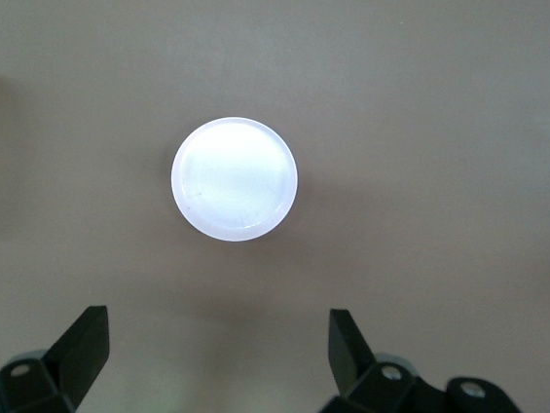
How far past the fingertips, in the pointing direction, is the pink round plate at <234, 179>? Approx. 403 mm.
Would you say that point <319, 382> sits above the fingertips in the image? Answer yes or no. No.
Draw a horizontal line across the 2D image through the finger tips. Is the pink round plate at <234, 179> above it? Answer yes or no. Yes.
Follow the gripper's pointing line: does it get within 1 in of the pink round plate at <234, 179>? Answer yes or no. Yes.
